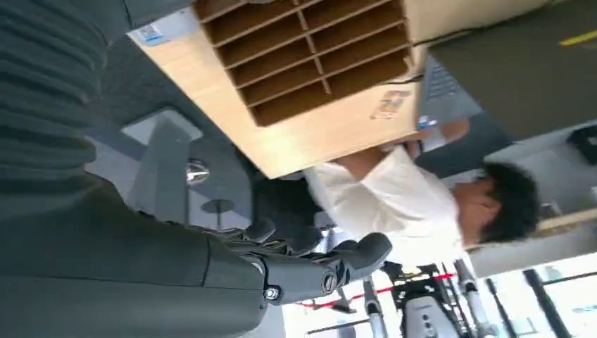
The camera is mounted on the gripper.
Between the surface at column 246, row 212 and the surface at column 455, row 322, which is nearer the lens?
The surface at column 455, row 322

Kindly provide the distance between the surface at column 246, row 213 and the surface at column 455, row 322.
1.86 m

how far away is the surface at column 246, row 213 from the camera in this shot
2.87 m

